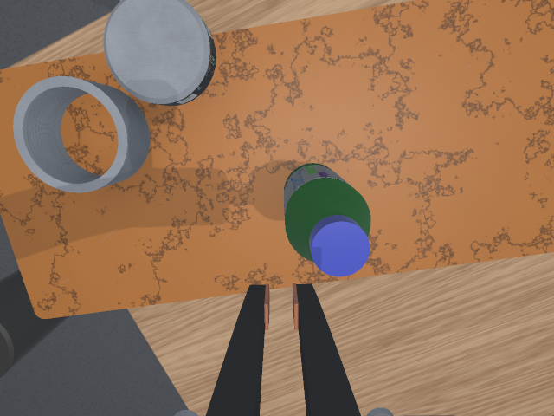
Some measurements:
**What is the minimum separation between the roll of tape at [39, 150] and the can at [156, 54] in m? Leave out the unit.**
0.009

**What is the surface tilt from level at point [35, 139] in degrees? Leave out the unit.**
90

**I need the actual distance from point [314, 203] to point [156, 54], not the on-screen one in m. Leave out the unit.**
0.180

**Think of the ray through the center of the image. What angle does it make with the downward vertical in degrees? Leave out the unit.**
13

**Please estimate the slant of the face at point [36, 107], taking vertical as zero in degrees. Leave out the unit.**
0

